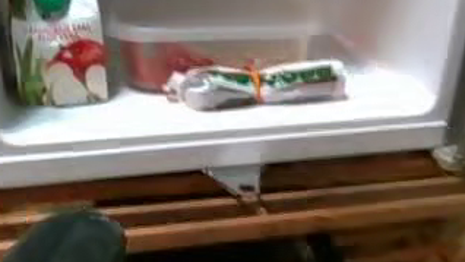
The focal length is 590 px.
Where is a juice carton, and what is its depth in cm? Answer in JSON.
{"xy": [51, 27], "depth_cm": 43.8}
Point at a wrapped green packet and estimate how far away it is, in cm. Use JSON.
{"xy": [258, 84], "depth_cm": 48.4}
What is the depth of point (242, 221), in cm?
42.2
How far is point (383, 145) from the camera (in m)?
0.495
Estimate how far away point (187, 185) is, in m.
0.460
